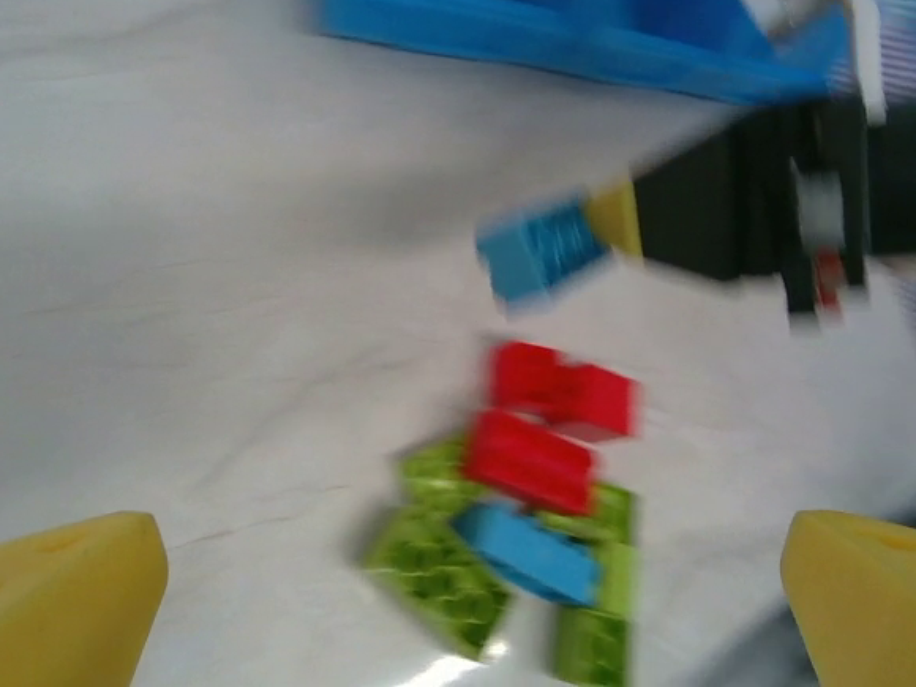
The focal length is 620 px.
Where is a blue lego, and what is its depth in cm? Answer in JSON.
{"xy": [537, 559], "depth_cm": 27.0}
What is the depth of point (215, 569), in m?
0.23
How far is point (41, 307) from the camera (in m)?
0.23
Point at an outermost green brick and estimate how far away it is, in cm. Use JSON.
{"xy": [419, 559], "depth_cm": 25.6}
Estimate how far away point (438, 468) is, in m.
0.28
